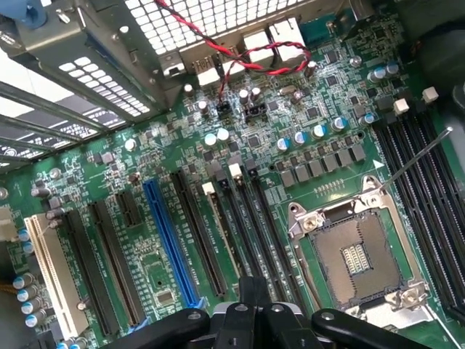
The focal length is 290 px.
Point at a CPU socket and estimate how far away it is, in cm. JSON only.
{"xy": [357, 254], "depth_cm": 19.9}
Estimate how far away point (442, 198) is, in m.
0.193
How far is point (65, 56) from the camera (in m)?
0.105
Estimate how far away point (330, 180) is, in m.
0.201
